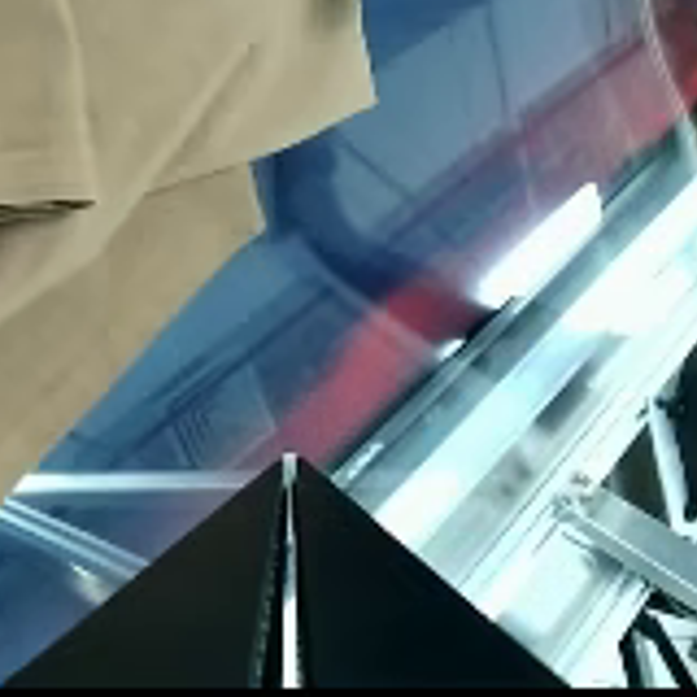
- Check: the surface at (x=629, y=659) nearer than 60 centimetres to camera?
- no
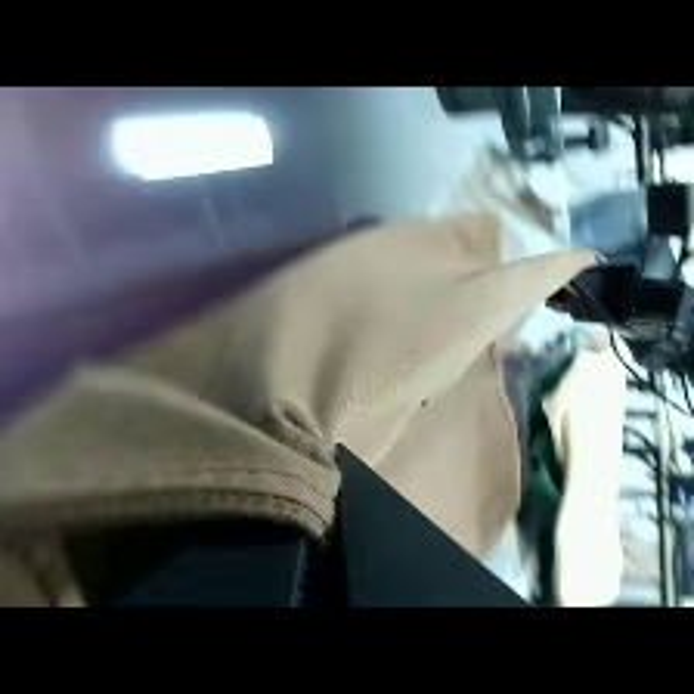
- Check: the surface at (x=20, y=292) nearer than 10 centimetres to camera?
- no
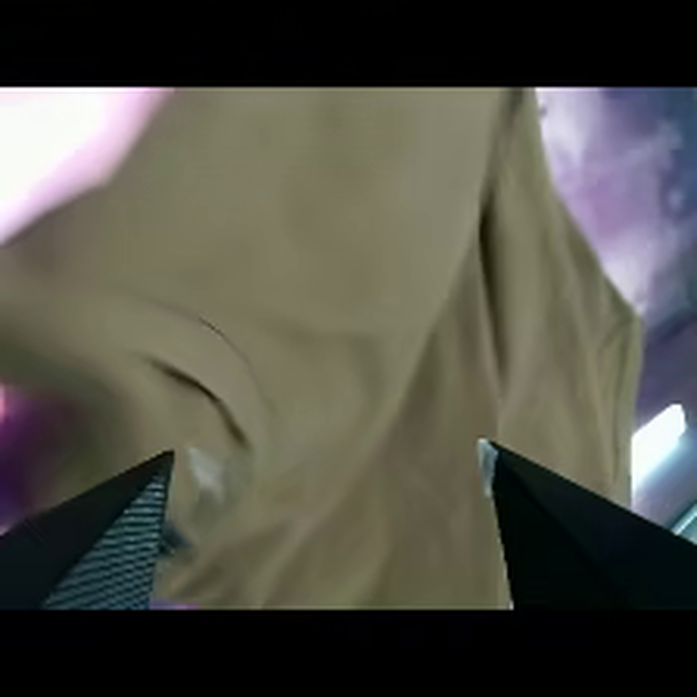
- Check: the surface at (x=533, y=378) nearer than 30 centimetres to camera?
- no
